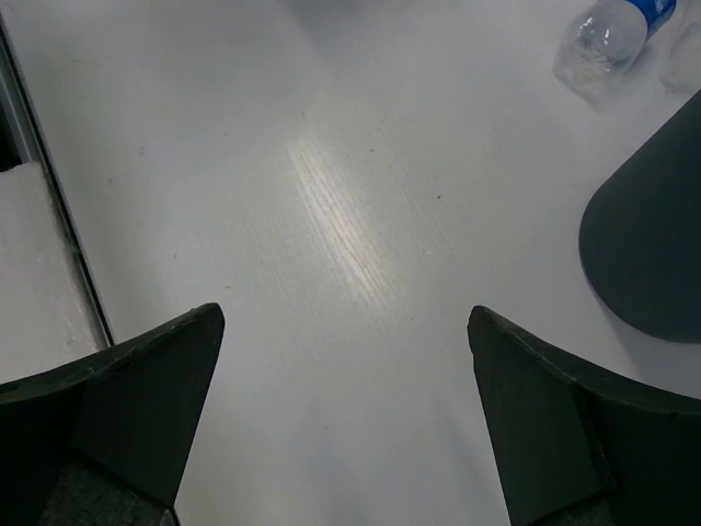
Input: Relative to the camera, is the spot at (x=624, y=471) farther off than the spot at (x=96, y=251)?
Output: no
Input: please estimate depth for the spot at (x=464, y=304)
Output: 0.362 m
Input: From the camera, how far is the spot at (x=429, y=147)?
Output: 0.395 m
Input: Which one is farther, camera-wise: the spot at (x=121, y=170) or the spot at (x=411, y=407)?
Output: the spot at (x=121, y=170)
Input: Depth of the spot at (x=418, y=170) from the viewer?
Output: 0.390 m
